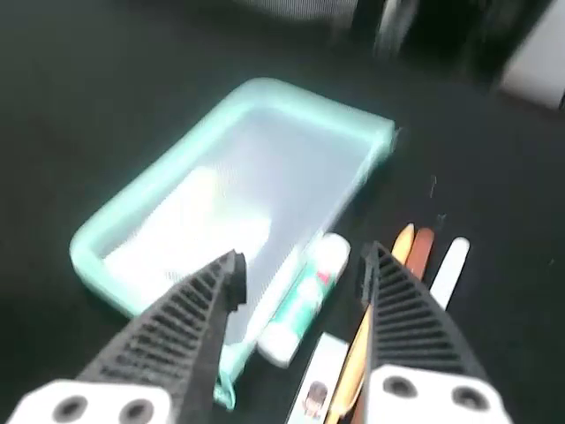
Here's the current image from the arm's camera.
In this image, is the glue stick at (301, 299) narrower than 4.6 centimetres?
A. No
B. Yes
B
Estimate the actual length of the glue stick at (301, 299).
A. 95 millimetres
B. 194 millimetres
A
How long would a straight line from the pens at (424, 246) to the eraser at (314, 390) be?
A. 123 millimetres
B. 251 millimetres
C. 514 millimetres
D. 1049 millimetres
A
